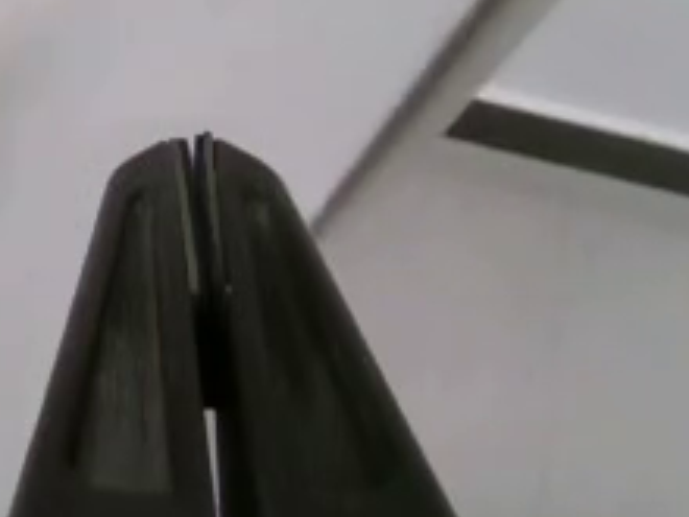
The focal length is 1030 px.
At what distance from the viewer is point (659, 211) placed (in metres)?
1.179

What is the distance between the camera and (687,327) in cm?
115.4

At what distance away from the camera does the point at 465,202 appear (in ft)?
3.721

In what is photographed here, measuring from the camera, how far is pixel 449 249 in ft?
3.669

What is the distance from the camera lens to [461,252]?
112.1cm

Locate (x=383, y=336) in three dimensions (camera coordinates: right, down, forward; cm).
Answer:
(3.4, 7.9, 107.8)

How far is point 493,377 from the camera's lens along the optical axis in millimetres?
1096

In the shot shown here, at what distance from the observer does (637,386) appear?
44.40 inches

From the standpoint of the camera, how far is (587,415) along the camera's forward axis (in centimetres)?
110.7

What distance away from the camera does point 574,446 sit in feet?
3.594
